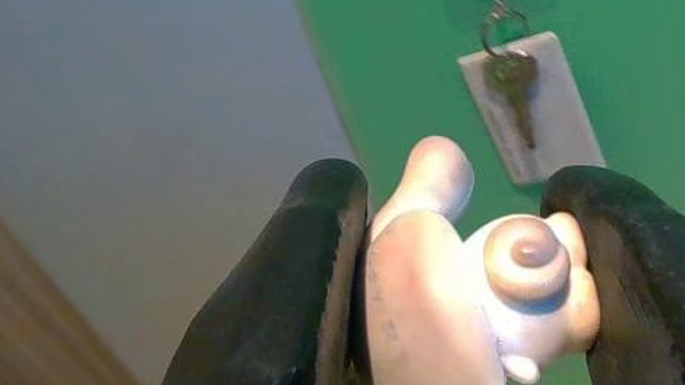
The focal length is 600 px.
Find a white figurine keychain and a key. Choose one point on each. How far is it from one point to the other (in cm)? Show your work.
White figurine keychain: pixel (479, 311), depth ≈ 7.6 cm
Key: pixel (511, 70), depth ≈ 27.5 cm
Gap in the image plane ≈ 6.3 cm
Depth gap = 27.5 - 7.6 = 19.9 cm
Total distance = √(gap in the image plane² + depth gap²) = √(6.3² + 19.9²) = 20.9 cm
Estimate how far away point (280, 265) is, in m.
0.069
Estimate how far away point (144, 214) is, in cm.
39.3
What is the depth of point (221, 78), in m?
0.325
